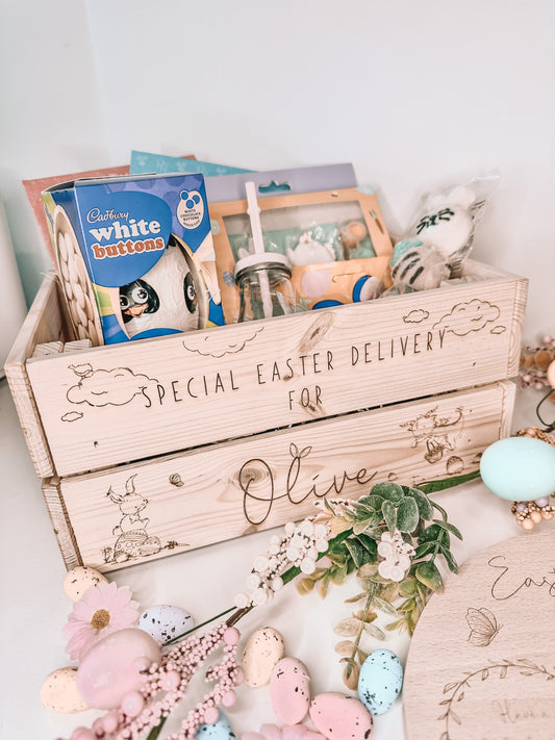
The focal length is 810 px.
the depth at the white flower sprig @ column 284, row 559 (centimeters)? Return JSON. -> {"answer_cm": 52.5}
I want to know how far the white flower sprig @ column 284, row 559 is from the cadbury white buttons box @ column 135, row 255. I need it in centimeters. Return JSON. -> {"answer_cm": 23.6}
Which one is less deep in the scene, point column 206, row 608 or the pink speckled egg @ column 116, row 667? Return JSON. -> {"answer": "pink speckled egg @ column 116, row 667"}
Let me know the depth of the white straw @ column 258, row 245. I need it in centimeters. Return JSON. -> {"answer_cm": 66.6}
How far does the cadbury white buttons box @ column 135, row 255 lie from the point of view of this shot (centimeters)? Return JSON. -> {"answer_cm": 57.5}
What's the distance from my viewpoint to the wooden crate @ column 268, row 477 (centimeters)? Return JSON. -> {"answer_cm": 60.2}
Please tell me the depth of the engraved wooden crate @ column 259, row 415 as seen from the camera. I need it in centimeters. Return JSON. -> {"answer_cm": 58.9}
Find the depth of point column 128, row 316. I need it in centimeters. Return JSON. -> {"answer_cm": 58.5}
